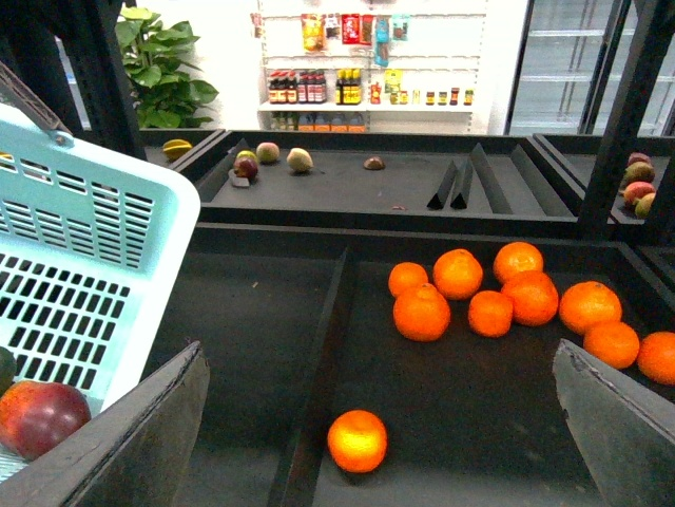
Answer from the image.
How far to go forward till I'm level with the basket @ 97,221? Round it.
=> 12 inches.
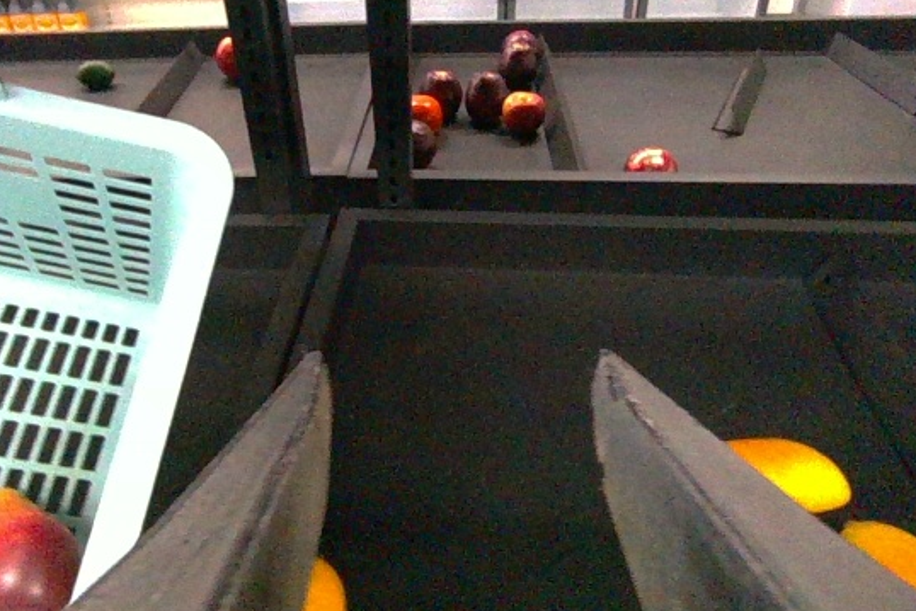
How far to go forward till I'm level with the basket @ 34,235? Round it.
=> 11 inches.
